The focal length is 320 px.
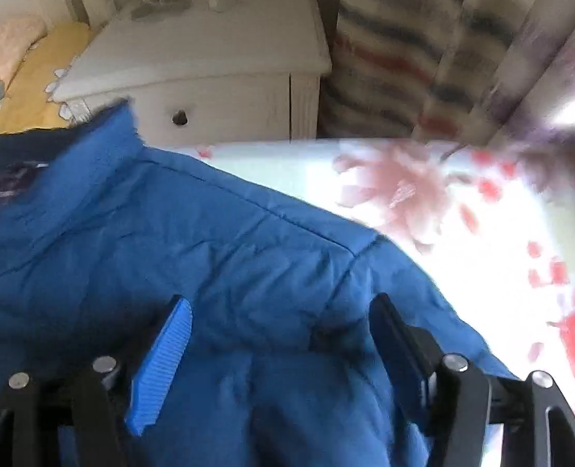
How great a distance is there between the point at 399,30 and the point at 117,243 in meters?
0.517

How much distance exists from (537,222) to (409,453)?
0.171 meters

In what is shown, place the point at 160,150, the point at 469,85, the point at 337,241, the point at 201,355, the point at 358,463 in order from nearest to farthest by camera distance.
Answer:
the point at 358,463 → the point at 201,355 → the point at 337,241 → the point at 160,150 → the point at 469,85

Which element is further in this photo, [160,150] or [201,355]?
[160,150]

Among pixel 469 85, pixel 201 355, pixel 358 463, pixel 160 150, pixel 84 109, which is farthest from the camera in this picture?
pixel 84 109

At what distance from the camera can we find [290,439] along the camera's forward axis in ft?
0.302

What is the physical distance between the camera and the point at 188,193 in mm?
148

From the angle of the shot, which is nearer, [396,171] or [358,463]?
[358,463]

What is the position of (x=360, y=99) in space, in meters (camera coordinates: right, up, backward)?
(0.139, 0.252, -0.562)

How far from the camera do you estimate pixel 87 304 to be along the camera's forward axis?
0.123 metres

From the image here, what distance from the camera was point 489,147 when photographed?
20.0cm

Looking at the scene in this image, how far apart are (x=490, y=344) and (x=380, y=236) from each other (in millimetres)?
87

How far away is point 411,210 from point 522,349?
0.347 feet

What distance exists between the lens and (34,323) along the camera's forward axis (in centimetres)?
11.7

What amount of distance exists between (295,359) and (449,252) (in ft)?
0.345

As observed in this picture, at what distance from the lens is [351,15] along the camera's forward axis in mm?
459

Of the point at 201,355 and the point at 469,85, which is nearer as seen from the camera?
the point at 201,355

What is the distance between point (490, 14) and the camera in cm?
23.8

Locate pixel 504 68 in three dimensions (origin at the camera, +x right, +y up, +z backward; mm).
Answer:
(156, 115, -169)

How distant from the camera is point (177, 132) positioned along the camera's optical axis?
22.76 inches

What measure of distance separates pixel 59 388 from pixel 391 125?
25.25 inches

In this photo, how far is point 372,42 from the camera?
0.464m

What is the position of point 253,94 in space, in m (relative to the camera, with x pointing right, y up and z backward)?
(-0.057, 0.236, -0.511)
